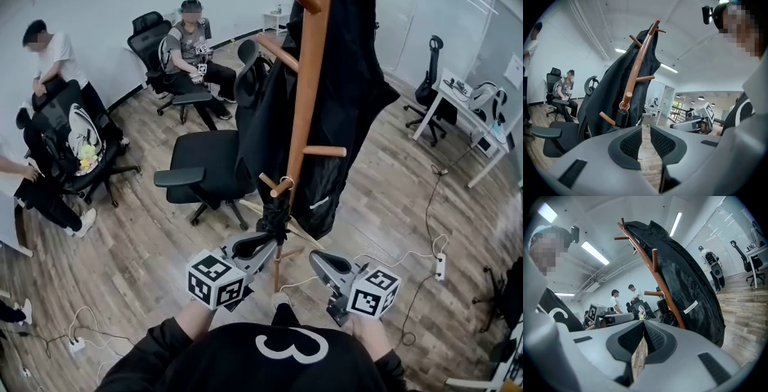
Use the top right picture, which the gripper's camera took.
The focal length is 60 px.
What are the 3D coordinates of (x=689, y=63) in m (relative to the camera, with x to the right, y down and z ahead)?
(2.557, -2.019, 2.608)

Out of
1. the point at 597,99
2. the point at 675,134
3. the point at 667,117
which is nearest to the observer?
the point at 675,134

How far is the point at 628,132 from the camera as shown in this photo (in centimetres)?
8.0

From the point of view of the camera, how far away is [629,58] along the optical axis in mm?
237

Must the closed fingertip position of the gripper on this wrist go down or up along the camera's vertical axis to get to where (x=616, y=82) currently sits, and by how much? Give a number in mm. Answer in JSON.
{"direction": "up", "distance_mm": 125}

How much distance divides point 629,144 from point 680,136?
76mm

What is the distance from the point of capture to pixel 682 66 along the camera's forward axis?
10.052ft

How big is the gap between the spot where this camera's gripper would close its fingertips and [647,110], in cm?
354.9

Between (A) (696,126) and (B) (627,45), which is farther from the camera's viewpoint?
(B) (627,45)

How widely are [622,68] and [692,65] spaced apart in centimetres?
413.1

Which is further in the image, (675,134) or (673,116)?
(673,116)

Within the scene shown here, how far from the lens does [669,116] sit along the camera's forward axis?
4184 mm

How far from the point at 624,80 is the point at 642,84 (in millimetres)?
88

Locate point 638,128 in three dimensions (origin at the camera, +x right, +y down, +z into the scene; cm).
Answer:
(-1.4, 5.4, 9.5)

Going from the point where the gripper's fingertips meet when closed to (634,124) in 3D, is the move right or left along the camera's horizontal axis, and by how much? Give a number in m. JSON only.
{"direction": "left", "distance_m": 0.061}

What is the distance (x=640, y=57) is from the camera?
225 millimetres

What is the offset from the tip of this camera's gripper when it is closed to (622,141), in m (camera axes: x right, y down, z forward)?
(-0.039, 0.004, -0.047)

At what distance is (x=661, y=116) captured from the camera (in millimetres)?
4130

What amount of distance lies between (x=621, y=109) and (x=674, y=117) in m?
4.706

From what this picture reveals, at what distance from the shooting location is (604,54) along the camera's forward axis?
244.1 centimetres

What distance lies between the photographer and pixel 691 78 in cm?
309.3

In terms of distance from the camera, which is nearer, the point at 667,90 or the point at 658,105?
the point at 658,105

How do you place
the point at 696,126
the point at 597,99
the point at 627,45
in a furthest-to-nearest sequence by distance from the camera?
the point at 627,45 → the point at 597,99 → the point at 696,126

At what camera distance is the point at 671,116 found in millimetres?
4301

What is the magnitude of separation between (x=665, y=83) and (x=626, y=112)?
13.921ft

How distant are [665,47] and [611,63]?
340.4 centimetres

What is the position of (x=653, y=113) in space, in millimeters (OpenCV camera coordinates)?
(479, 978, 3491)
